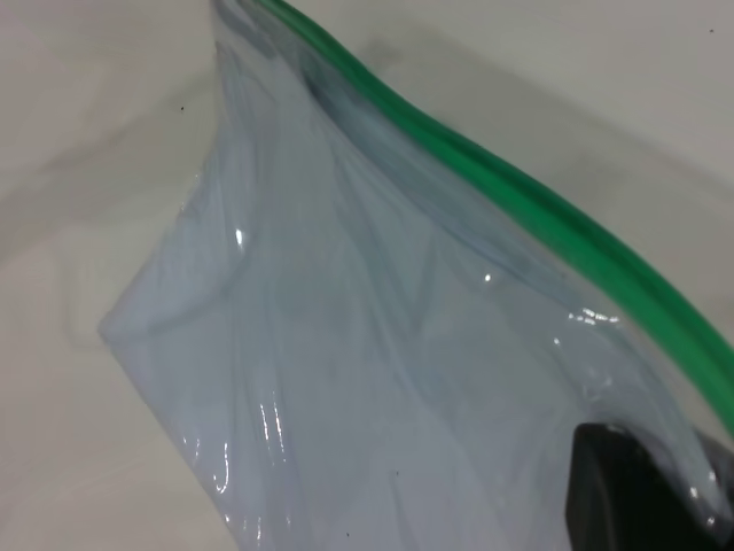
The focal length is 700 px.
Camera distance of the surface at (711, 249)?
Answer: 29 centimeters
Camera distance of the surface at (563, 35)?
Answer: 36 centimeters
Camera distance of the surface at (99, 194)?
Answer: 42 centimeters
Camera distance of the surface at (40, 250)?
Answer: 42 centimeters
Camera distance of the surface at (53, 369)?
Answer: 38 centimeters
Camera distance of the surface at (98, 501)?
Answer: 34 centimeters
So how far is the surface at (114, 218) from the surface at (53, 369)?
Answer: 9 centimeters
